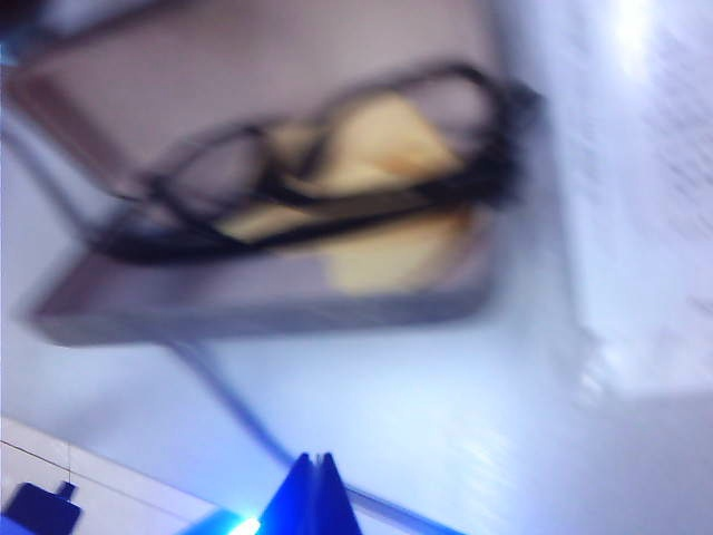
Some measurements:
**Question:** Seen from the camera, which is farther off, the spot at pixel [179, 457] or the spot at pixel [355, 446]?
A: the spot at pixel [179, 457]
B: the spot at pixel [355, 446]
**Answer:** A

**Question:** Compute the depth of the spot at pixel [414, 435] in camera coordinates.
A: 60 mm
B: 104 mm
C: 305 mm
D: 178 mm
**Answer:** D

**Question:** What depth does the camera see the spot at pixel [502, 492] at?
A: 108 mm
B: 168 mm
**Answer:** B

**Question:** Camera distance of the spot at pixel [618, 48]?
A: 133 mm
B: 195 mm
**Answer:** A

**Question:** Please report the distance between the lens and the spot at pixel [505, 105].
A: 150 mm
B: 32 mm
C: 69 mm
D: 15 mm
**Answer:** A

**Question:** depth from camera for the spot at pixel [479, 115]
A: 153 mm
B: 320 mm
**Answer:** A

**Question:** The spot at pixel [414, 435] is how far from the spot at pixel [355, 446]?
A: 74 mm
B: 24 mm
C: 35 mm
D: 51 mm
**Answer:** B

